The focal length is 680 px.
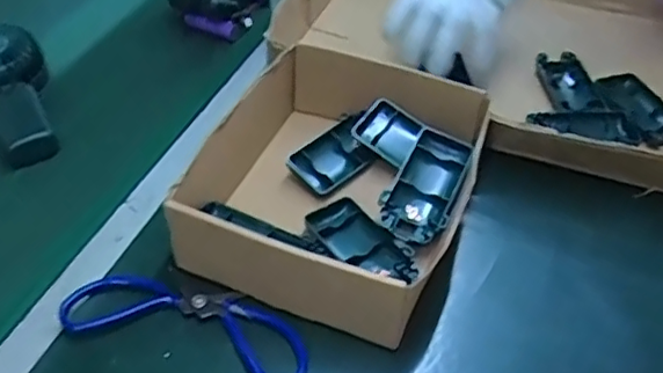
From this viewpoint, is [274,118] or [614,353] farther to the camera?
[274,118]

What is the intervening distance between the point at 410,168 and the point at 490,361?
0.515ft

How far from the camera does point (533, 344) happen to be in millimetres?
462

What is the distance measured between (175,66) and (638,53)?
1.764 feet

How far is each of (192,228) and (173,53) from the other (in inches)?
12.51

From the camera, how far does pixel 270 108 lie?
58.3cm

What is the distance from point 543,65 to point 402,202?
0.24 m

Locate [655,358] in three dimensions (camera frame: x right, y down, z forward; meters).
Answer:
(0.222, 0.118, 0.464)

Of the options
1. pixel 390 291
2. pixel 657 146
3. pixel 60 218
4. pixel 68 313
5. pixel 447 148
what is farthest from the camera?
pixel 60 218

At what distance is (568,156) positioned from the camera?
0.56m

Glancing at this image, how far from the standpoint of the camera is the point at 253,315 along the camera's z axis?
460 mm

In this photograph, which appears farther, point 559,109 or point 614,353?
point 559,109

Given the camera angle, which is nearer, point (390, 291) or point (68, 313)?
point (390, 291)

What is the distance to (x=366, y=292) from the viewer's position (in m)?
0.42

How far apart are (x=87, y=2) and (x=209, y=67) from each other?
34.9cm

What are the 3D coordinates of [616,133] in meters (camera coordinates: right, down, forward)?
(0.247, -0.046, 0.587)

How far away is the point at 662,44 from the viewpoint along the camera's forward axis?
2.528 feet

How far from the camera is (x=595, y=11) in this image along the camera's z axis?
29.56 inches

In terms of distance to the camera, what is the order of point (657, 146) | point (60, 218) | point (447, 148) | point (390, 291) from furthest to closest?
point (60, 218)
point (657, 146)
point (447, 148)
point (390, 291)

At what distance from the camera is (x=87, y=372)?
1.427 feet

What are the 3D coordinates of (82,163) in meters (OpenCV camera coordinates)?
(-0.243, -0.022, 0.663)

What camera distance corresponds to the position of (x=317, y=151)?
584 mm

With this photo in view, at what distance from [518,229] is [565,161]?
0.264ft
